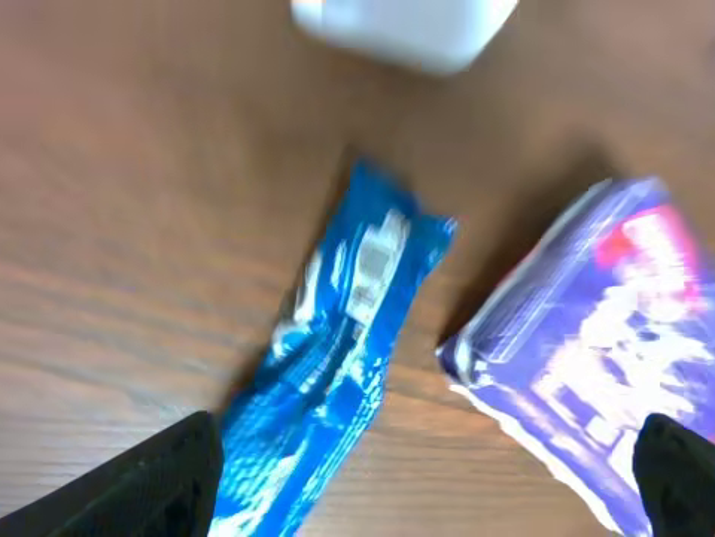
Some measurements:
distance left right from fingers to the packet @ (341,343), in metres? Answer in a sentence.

Seen from the wrist camera, the packet @ (341,343) is offset from the fingertips by 0.034 m left.

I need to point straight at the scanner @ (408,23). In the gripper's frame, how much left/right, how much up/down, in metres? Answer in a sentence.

The in-plane displacement from the gripper axis to the scanner @ (408,23) amounts to 0.007 m left and 0.076 m up.

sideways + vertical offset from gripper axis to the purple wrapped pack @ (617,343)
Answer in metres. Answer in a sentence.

To line the gripper up with the purple wrapped pack @ (617,343) in its own frame, it should move 0.086 m right and 0.053 m down.

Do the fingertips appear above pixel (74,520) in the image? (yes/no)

Yes.

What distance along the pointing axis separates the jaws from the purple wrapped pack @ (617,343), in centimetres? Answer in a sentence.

Measured along the approach axis, the fingertips are short of the purple wrapped pack @ (617,343) by 10.9 cm.

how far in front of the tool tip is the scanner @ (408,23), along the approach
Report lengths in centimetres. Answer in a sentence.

The approach-axis offset between the TCP and the scanner @ (408,23) is 16.1 cm.

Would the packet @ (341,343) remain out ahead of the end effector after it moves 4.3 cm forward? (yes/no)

Yes

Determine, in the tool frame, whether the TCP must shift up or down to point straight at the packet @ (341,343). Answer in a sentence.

To aim directly at the packet @ (341,343), the end effector must shift, in its own frame, down.

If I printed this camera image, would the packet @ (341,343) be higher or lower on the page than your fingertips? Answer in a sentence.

The packet @ (341,343) is higher in the camera image.

